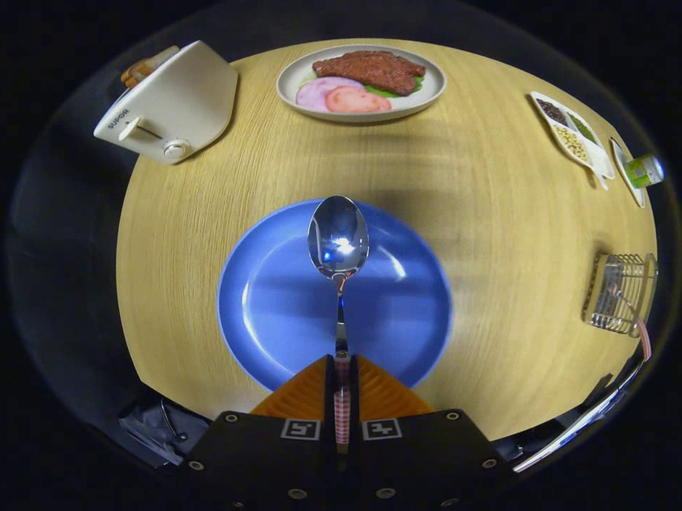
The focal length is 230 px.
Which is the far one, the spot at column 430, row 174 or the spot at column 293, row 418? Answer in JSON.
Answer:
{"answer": "spot at column 430, row 174"}
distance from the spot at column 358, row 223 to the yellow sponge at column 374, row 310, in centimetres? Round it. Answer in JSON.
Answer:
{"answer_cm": null}
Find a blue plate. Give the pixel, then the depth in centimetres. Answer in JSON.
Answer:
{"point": [266, 313], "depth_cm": 21}
